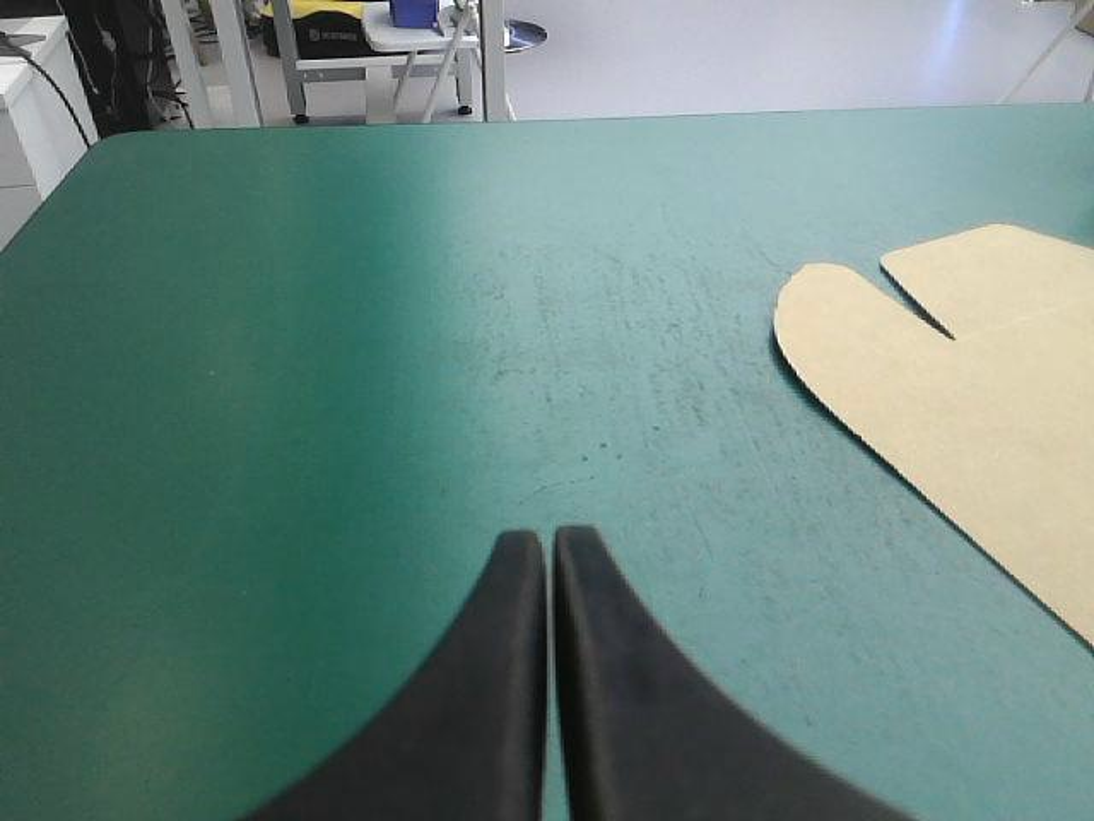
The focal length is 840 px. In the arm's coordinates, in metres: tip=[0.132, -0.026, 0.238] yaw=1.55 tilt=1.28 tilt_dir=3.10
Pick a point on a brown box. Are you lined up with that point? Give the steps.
Brown box: pixel (975, 394)
Going straight down, the gripper lands: below the image
Error right in the image ~ 0.233 m
Error up in the image ~ 0.260 m
Image right, in the arm's axes = (cos(yaw), sin(yaw)) = (cos(1.55), sin(1.55)) = (0.021, 1.000)
Image up, in the arm's axes = (-sin(yaw), cos(yaw)) = (-1.000, 0.021)
Move = error right * image right + error up * image up = 0.233 * (0.021, 1.000) + 0.260 * (-1.000, 0.021) = (-0.255, 0.238) m
New position = tip + move = (0.132, -0.026) + (-0.255, 0.238) = (-0.123, 0.212) m
Distance to move = sqrt((-0.255)**2 + 0.238**2) = 0.349 m
Lined up (within 0.02 m)? 0.349 >= 0.02, so no
